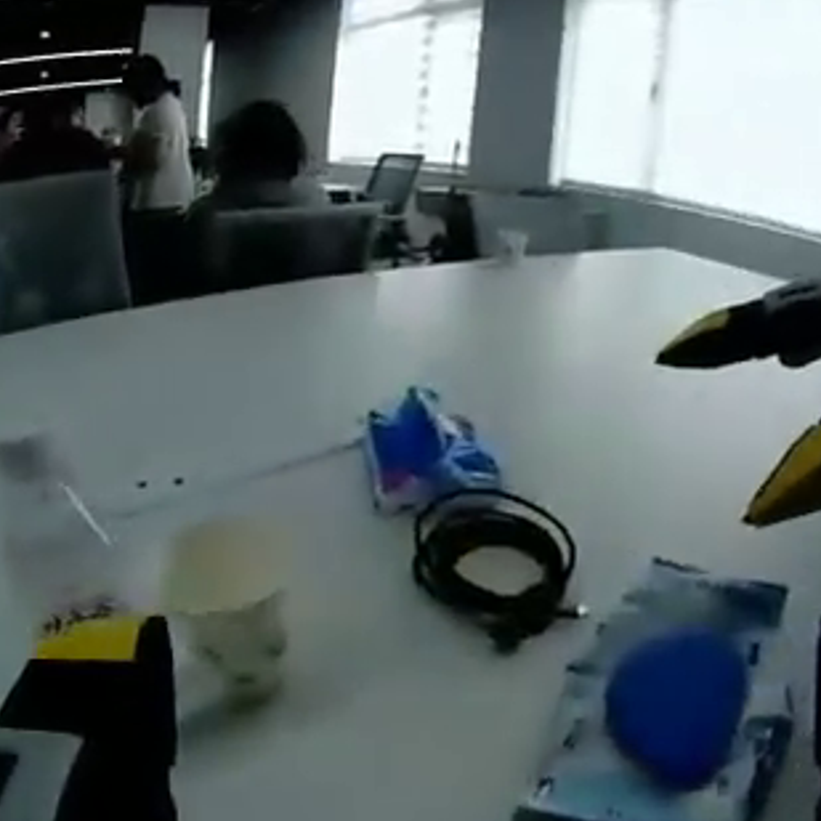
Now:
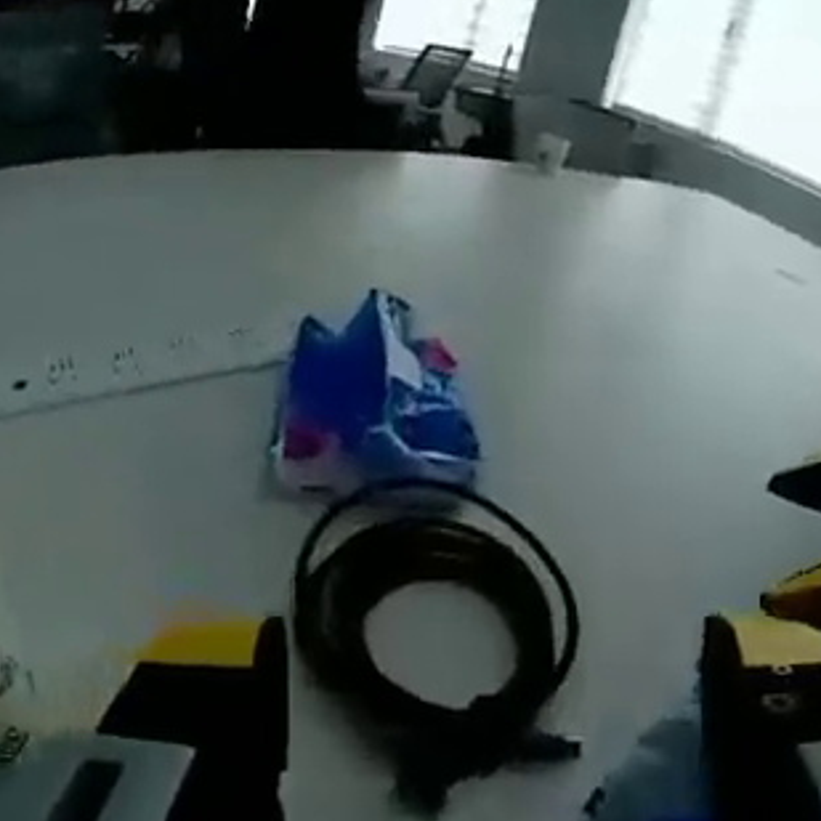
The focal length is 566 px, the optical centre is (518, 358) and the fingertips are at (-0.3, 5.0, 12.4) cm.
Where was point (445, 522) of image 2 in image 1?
[490, 511]
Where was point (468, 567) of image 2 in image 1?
[508, 532]
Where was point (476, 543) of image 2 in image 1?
[510, 520]
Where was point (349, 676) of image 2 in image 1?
[451, 591]
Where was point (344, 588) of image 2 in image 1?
[442, 549]
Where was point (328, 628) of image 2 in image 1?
[437, 568]
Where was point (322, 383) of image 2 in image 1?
[395, 447]
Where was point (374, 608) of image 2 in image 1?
[460, 559]
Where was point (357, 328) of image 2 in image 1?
[406, 412]
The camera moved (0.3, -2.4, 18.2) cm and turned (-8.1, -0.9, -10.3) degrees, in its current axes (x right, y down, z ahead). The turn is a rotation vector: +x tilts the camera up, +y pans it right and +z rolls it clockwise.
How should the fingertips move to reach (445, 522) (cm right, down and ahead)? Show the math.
Same point in image 1: (490, 511)
Lens distortion: small
Without the rotation = (490, 511) rotated by (8.1, 0.9, 10.3) degrees = (480, 422)
Disparity in y = 422 - 522 = -100 px
Pixels from centre = 422 - 358 = 64 px
Depth = (focal length · move down - pixels from centre · move ahead) / disparity = (566 · (-2.4) - 64 · 18.2) / (-100) = (-1358.4 - 1164.8) / (-100) = -2523.2 / (-100) = 25.2 cm
Right of the camera ≈ -3.4 cm
Down from the camera ≈ 7.6 cm
From the fingertips = (right, down, depth) - fingertips = (-3.4, 7.6, 25.2) - (-0.3, 5.0, 12.4) = (-3.1, 2.6, 12.8) cm
If I closed now, would that point be between the fingertips? no
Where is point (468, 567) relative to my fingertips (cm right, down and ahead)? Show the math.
Same point in image 1: (508, 532)
Lens distortion: small
Without the rotation = (508, 532) rotated by (8.1, 0.9, 10.3) degrees = (494, 444)
Disparity in y = 444 - 567 = -123 px
Pixels from centre = 444 - 358 = 86 px
Depth = (focal length · move down - pixels from centre · move ahead) / disparity = (566 · (-2.4) - 86 · 18.2) / (-123) = (-1358.4 - 1565.2) / (-123) = -2923.6 / (-123) = 23.8 cm
Right of the camera ≈ -2.2 cm
Down from the camera ≈ 9.3 cm
From the fingertips = (right, down, depth) - fingertips = (-2.2, 9.3, 23.8) - (-0.3, 5.0, 12.4) = (-1.9, 4.3, 11.4) cm
If I closed now, would that point be between the fingertips? no
